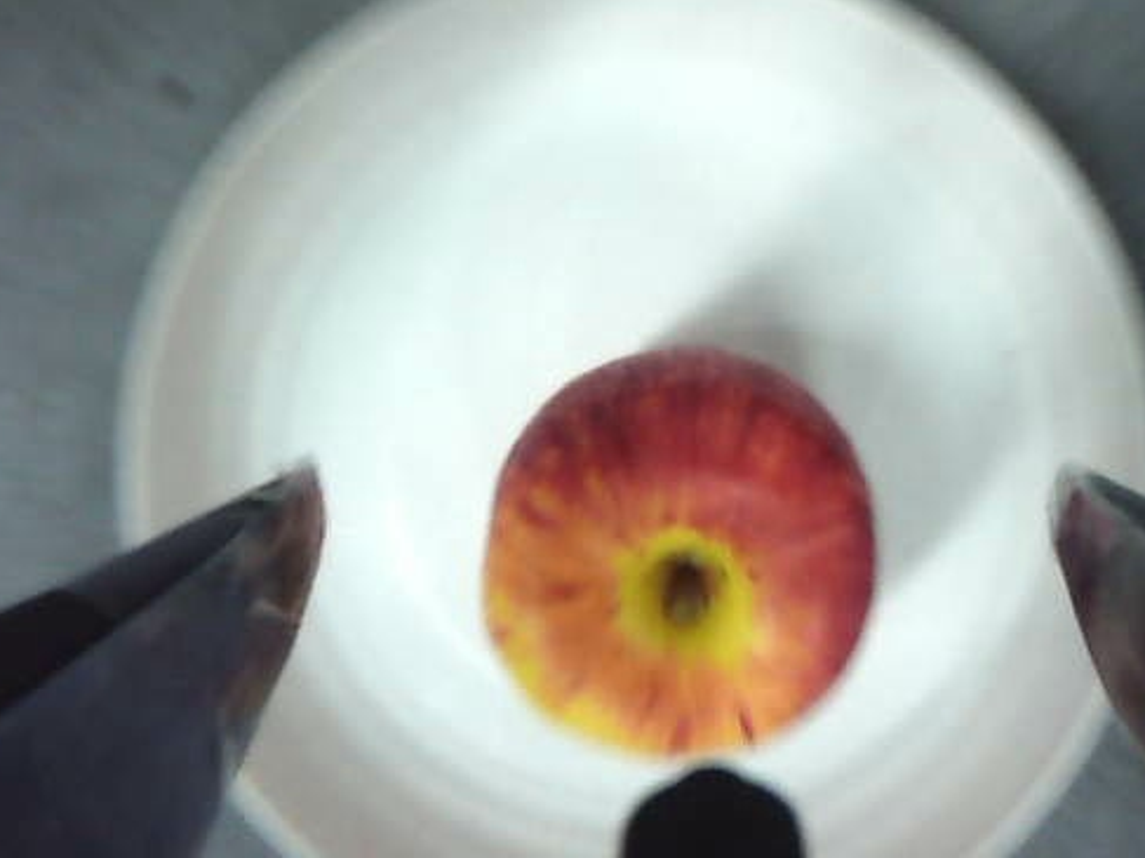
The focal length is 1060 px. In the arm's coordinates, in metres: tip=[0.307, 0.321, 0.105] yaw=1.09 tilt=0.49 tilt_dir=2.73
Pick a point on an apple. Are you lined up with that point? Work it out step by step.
Apple: pixel (680, 562)
Where the gripper would land: (699, 483)
Gap right in the image ≈ -0.003 m
Gap up in the image ≈ -0.013 m
Image right, in the arm's axes = (cos(yaw), sin(yaw)) = (cos(1.09), sin(1.09)) = (0.462, 0.887)
Image up, in the arm's axes = (-sin(yaw), cos(yaw)) = (-0.887, 0.462)
Move = gap right * image right + gap up * image up = -0.003 * (0.462, 0.887) + (-0.013) * (-0.887, 0.462) = (0.010, -0.009) m
Goal = tip + move = (0.307, 0.321) + (0.010, -0.009) = (0.317, 0.312) m
Distance to move = sqrt(0.010^2 + (-0.009)^2) = 0.013 m
Lined up (within 0.02 m)? 0.013 < 0.02, so yes
